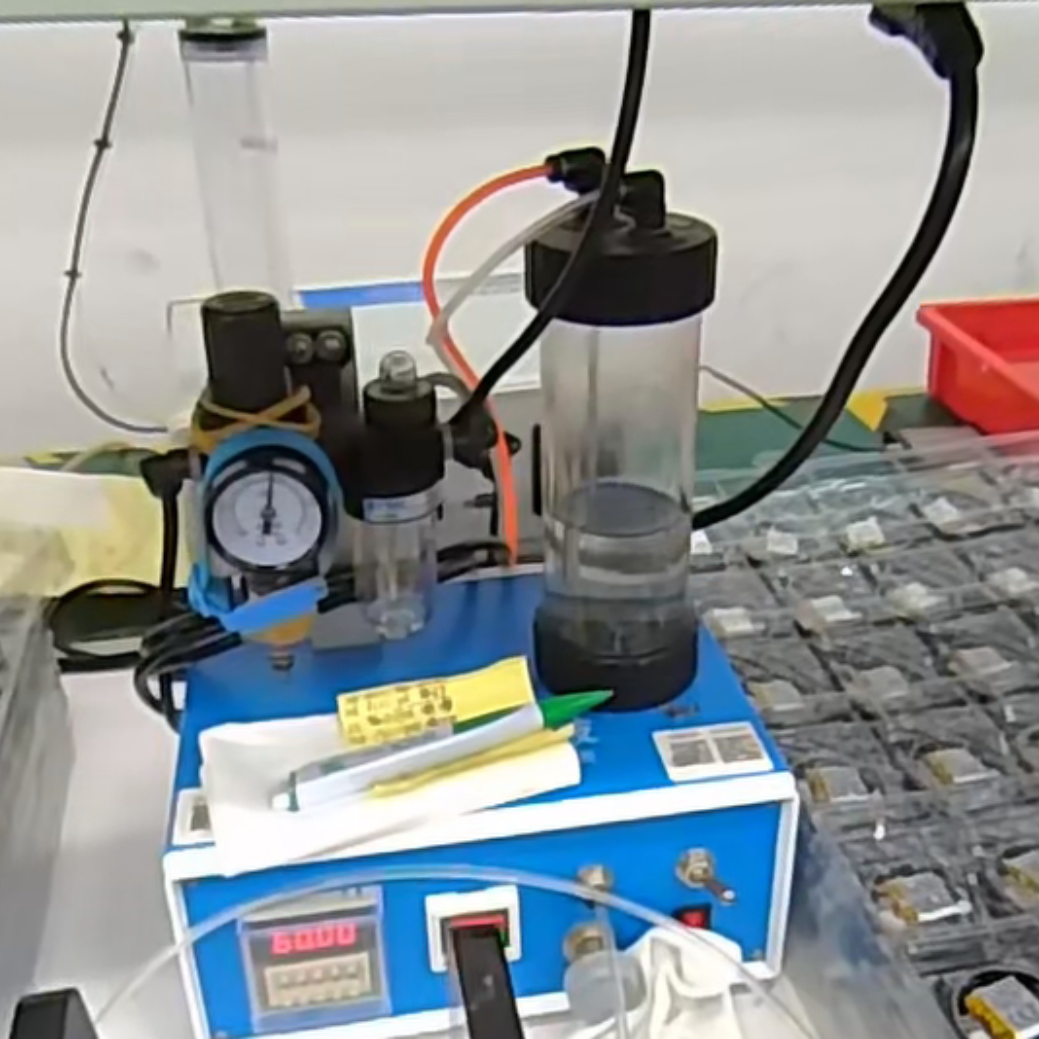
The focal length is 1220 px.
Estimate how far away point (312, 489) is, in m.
0.409
